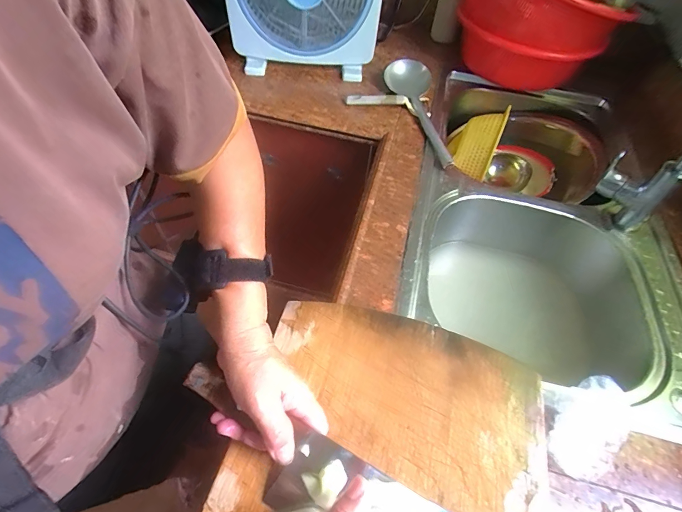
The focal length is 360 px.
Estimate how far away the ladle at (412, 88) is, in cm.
68.7
